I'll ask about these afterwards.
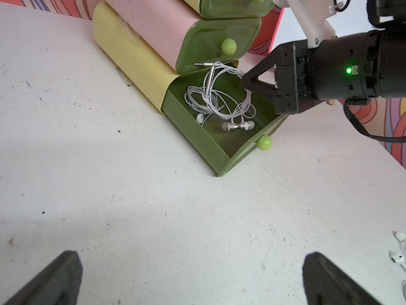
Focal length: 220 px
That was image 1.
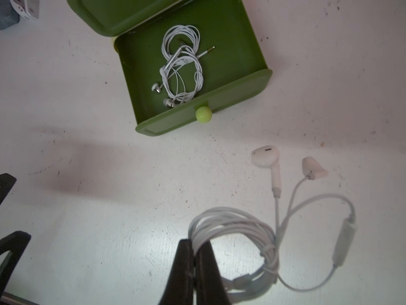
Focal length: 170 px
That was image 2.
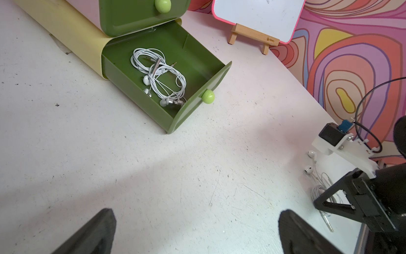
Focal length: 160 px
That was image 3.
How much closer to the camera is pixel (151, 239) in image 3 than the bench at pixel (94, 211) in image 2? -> 129 millimeters.
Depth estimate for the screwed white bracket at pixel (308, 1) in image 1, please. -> ~226 millimeters.
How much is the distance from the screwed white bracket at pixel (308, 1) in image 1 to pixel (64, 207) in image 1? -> ~318 millimeters.
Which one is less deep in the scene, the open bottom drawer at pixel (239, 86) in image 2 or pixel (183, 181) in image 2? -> The open bottom drawer at pixel (239, 86) in image 2.
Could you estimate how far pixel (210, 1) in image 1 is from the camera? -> ~230 millimeters.
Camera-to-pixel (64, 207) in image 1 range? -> ~221 millimeters.
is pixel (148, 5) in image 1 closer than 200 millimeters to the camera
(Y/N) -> N.
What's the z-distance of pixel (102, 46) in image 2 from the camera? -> ~342 millimeters.
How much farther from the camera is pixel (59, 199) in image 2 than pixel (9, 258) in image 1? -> 146 millimeters.
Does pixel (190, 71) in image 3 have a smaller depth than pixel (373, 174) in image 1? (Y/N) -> Y.
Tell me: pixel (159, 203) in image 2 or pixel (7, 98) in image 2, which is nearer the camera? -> Pixel (159, 203) in image 2.
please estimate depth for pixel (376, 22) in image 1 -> ~195 millimeters.
